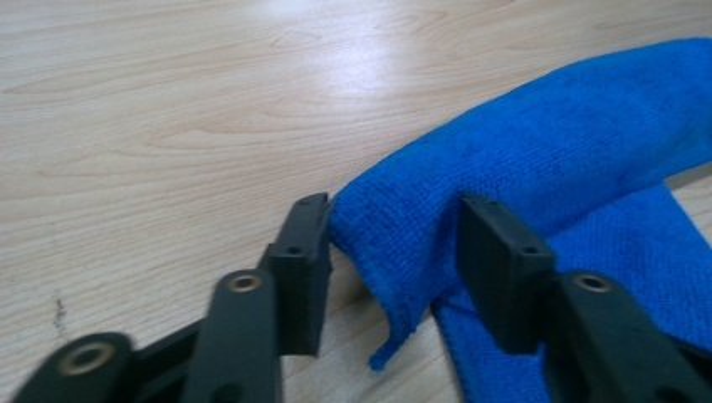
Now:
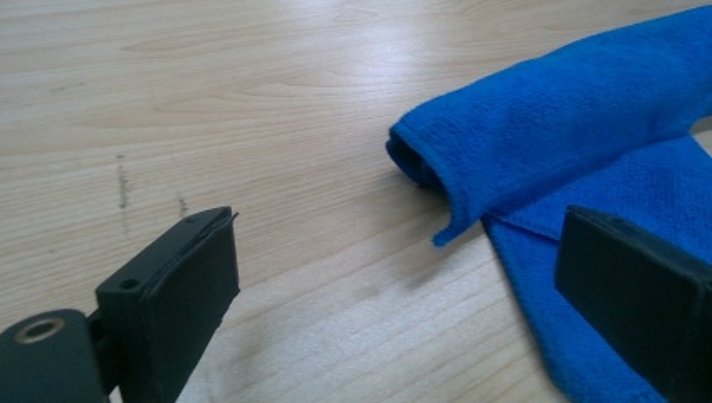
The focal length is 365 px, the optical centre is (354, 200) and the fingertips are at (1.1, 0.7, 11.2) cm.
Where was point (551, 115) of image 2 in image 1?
[508, 189]
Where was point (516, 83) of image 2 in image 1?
[466, 148]
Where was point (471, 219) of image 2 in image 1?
[414, 327]
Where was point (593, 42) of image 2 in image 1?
[557, 82]
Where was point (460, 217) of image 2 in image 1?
[402, 331]
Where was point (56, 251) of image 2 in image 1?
out of view
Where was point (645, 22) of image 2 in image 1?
[613, 55]
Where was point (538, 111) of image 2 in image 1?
[492, 186]
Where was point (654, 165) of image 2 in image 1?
[623, 226]
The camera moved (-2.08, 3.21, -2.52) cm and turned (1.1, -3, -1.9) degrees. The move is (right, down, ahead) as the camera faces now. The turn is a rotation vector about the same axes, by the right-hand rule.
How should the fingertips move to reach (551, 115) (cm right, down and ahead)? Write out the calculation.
Match in image 1: (508, 189)
Lens distortion: small
Corrected for the turn = (508, 189) rotated by (-1.1, 3, 1.9) degrees = (531, 201)
Parallax in y = 201 − 115 = 86 px
Pixels from centre = 201 − 200 = 1 px
Depth = (focal length × move down − pixels from centre × move ahead) / parallax = (365 × 3.21 − 1 × (-2.52)) / 86 = (1171.65 − (-2.52)) / 86 = 1174.17 / 86 = 13.7 cm
Right of the camera = (x − centre x) × depth / focal length = (551 − 354) × 13.7 / 365 = 7.4 cm
Down from the camera = (y − centre y) × depth / focal length = (115 − 200) × 13.7 / 365 = -3.2 cm
Offset = (right, down, depth) − fingertips = (7.4, -3.2, 13.7) − (1.1, 0.7, 11.2) = (6.3, -3.9, 2.5) cm
Would the fingertips close on that exact spot? no
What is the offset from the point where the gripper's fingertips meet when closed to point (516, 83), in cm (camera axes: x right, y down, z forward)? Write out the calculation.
Match in image 1: (466, 148)
Lens distortion: small
Corrected for the turn = (466, 148) rotated by (-1.1, 3, 1.9) degrees = (489, 158)
Parallax in y = 158 − 83 = 75 px
Pixels from centre = 158 − 200 = -42 px
Depth = (focal length × move down − pixels from centre × move ahead) / parallax = (365 × 3.21 − (-42) × (-2.52)) / 75 = (1171.65 − 105.84) / 75 = 1065.81 / 75 = 14.2 cm
Right of the camera = (x − centre x) × depth / focal length = (516 − 354) × 14.2 / 365 = 6.3 cm
Down from the camera = (y − centre y) × depth / focal length = (83 − 200) × 14.2 / 365 = -4.6 cm
Offset = (right, down, depth) − fingertips = (6.3, -4.6, 14.2) − (1.1, 0.7, 11.2) = (5.2, -5.3, 3.0) cm
Would the fingertips close on that exact spot? no
